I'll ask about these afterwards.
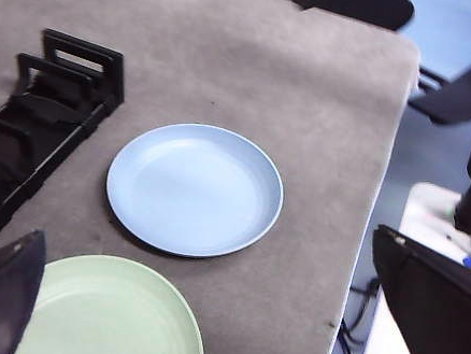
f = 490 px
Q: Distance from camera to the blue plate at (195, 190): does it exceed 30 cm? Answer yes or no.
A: yes
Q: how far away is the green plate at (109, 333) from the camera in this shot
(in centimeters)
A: about 44.2 cm
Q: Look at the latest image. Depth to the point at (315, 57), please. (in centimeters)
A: about 81.2 cm
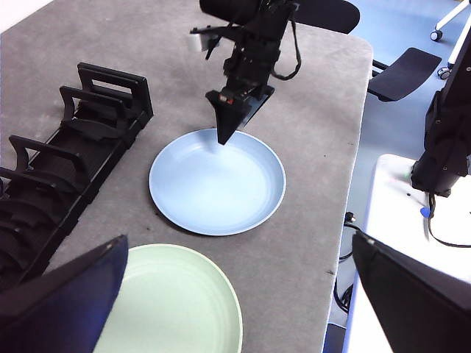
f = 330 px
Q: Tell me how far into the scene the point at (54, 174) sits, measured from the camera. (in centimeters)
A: about 45.7 cm
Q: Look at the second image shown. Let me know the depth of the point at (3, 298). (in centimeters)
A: about 8.3 cm
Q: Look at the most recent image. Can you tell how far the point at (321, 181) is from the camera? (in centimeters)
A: about 52.8 cm
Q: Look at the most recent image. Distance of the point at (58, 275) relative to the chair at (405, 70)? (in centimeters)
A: about 158.0 cm
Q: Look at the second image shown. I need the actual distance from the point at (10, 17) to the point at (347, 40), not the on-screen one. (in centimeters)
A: about 77.3 cm
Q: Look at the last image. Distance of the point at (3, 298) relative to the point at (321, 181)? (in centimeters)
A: about 48.2 cm
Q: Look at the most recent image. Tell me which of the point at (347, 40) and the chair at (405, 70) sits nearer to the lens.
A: the point at (347, 40)
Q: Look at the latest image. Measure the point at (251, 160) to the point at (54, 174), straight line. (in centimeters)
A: about 28.4 cm
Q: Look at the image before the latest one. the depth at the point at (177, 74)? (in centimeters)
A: about 73.0 cm
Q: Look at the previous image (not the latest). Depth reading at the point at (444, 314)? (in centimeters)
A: about 10.5 cm
